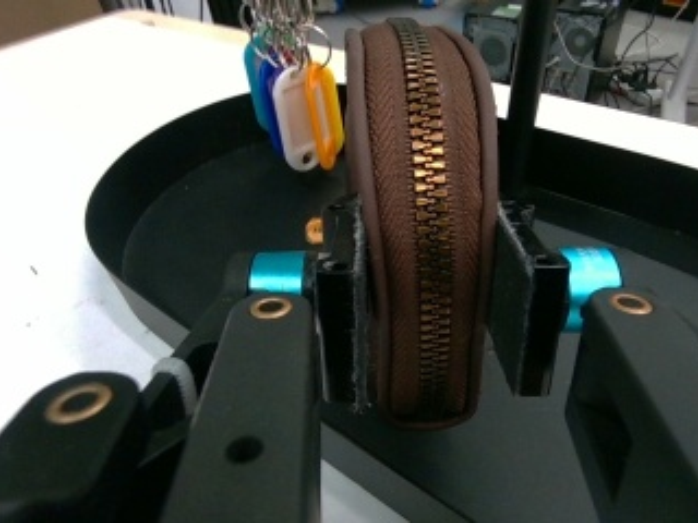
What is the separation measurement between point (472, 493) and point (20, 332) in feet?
0.56

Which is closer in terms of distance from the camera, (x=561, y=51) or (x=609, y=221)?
(x=609, y=221)

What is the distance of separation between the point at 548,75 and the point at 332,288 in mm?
1575

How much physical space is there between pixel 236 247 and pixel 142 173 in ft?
0.20

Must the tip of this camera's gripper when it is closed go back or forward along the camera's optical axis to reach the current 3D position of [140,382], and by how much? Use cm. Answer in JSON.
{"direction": "forward", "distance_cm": 5.2}

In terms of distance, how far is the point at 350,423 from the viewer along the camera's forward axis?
142 millimetres

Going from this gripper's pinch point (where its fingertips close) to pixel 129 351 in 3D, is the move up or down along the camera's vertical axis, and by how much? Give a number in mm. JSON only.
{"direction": "down", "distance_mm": 26}

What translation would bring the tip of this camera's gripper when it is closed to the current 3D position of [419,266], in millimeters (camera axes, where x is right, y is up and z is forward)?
(-3, 5, -16)

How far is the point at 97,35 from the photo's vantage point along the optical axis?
0.45 metres

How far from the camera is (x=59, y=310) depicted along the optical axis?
192 mm

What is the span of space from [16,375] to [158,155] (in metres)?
0.11

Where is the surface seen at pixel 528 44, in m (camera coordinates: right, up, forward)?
(0.064, 0.078, 0.164)

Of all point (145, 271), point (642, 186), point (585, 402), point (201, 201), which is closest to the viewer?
point (585, 402)

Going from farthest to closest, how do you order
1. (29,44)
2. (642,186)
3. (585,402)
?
(29,44)
(642,186)
(585,402)

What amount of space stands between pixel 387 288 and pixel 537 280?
3.0 cm

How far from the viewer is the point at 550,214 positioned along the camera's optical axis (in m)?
0.20

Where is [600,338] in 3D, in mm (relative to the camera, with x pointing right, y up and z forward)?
(38, -12, 69)

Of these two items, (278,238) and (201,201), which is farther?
(201,201)

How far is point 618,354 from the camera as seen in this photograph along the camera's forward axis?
63 mm

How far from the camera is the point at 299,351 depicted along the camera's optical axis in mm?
63

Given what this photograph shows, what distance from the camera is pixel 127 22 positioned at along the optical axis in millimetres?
477

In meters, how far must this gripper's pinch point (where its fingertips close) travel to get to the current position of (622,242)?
0.12

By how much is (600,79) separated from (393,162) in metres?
1.64

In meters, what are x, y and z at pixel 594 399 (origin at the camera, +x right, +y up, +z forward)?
(0.041, -0.023, 0.076)

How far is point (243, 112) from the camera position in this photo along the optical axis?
0.826ft

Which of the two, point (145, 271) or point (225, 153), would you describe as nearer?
point (145, 271)

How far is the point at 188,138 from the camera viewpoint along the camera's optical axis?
24.0 cm
